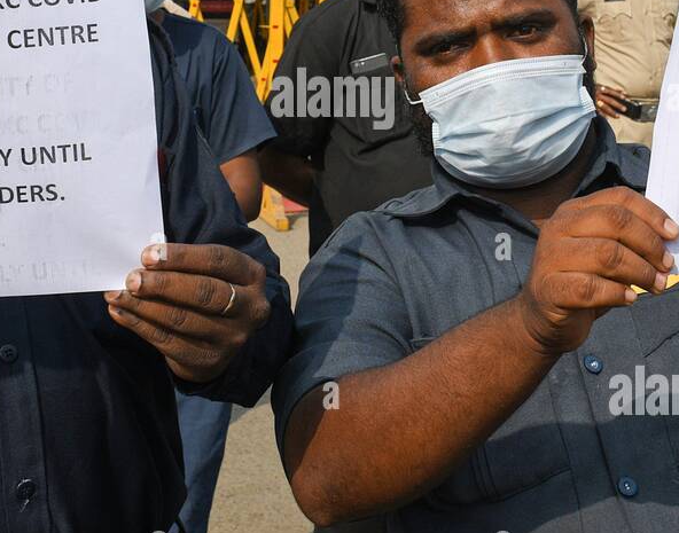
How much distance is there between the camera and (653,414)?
1.64m

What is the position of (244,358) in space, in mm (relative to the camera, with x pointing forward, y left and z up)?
(1561, 125, -120)

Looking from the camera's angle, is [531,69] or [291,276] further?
[291,276]

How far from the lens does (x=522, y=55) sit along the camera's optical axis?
177cm

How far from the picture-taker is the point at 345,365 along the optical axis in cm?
159

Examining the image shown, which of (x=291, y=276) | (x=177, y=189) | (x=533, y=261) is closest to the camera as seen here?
(x=533, y=261)

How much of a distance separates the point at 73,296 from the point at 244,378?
0.97ft

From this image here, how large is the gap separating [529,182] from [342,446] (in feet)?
1.77

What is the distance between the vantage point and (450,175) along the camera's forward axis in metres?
1.83

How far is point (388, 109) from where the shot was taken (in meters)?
3.81

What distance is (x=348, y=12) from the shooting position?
4045 millimetres

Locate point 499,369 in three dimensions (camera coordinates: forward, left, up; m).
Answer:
(1.43, -0.19, -0.12)

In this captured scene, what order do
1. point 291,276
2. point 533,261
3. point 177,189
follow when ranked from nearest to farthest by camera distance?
point 533,261 → point 177,189 → point 291,276

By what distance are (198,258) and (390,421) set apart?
316 millimetres

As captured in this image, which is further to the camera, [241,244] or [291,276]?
[291,276]

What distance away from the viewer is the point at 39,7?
1.42 meters

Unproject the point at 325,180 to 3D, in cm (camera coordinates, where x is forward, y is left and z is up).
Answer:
(400, 5, 30)

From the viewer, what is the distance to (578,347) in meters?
1.63

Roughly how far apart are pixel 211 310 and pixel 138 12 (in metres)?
0.39

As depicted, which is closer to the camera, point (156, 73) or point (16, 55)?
point (16, 55)

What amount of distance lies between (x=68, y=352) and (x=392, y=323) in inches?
18.1

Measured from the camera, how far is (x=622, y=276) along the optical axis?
53.6 inches

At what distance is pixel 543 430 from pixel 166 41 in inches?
32.0
